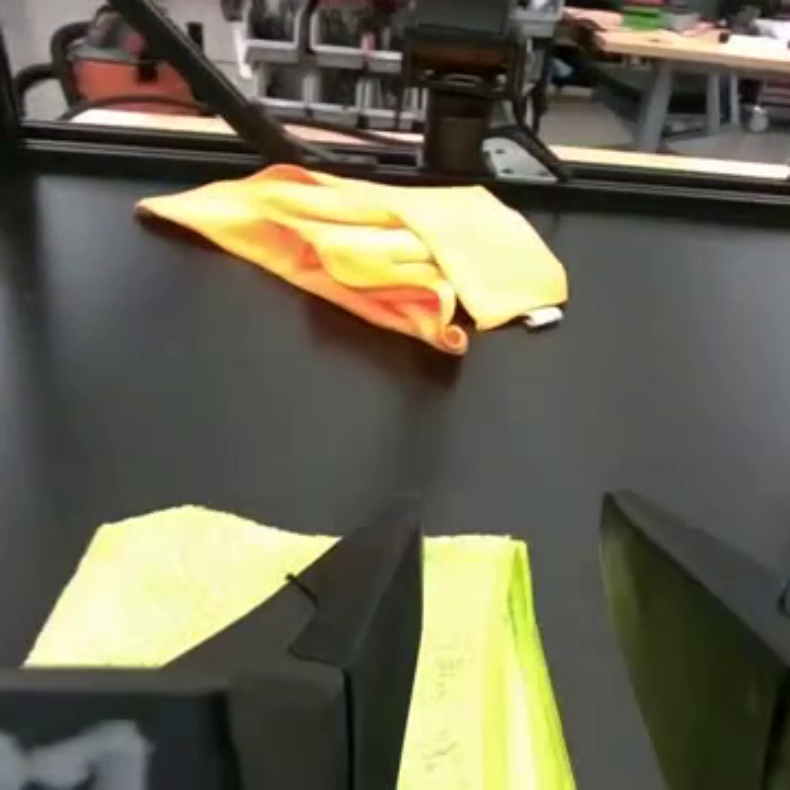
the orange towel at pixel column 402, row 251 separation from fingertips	32.6 centimetres
